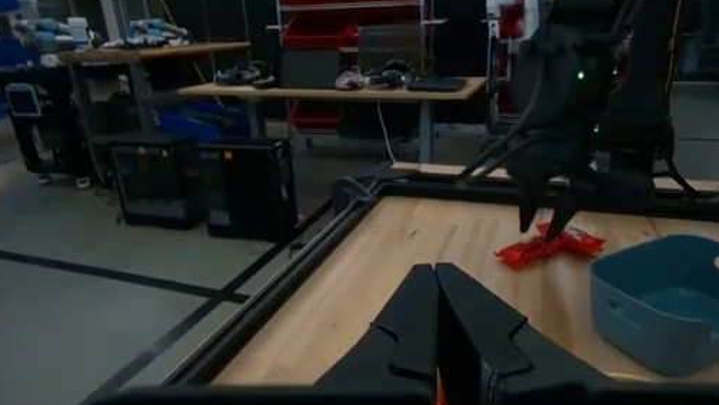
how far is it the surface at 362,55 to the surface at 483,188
about 8.6 ft
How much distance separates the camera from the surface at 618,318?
about 1.2 ft
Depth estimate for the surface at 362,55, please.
about 10.3 ft
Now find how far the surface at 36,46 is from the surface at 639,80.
about 13.3 ft
